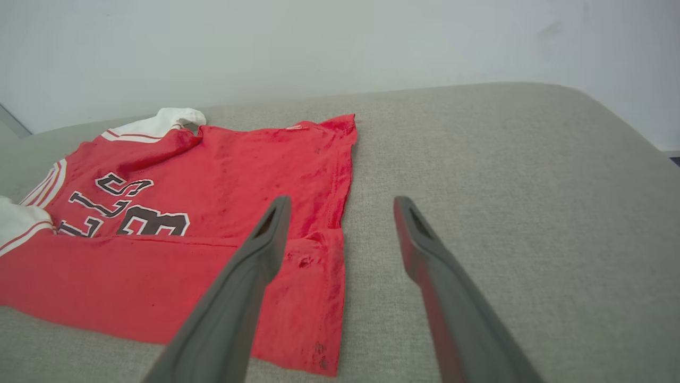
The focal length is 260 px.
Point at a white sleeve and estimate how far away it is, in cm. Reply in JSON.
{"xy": [145, 131], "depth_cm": 36.4}
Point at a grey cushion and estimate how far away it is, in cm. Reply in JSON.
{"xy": [542, 186], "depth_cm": 22.4}
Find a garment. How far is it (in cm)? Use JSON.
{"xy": [124, 234], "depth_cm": 23.1}
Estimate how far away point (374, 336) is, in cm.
16.1
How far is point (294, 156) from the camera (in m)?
0.28
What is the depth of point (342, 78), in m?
0.57
